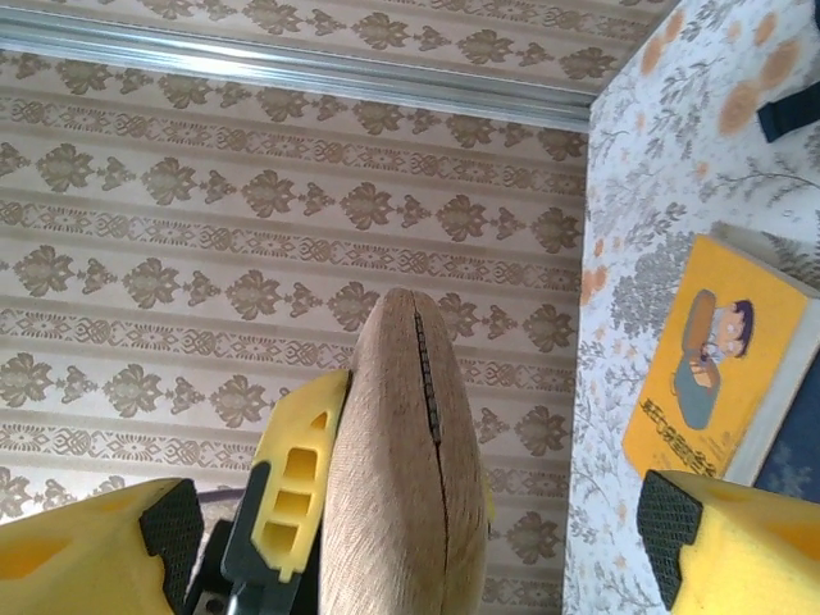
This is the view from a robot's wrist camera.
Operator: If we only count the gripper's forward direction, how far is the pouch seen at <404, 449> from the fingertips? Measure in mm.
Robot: 25 mm ahead.
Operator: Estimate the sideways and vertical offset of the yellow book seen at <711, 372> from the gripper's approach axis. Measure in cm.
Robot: Shift 21.1 cm right and 11.8 cm down.
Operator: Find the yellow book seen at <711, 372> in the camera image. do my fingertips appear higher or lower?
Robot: In the camera image, the fingertips appear lower than the yellow book seen at <711, 372>.
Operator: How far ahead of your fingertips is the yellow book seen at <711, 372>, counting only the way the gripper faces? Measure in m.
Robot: 0.227 m in the pointing direction.
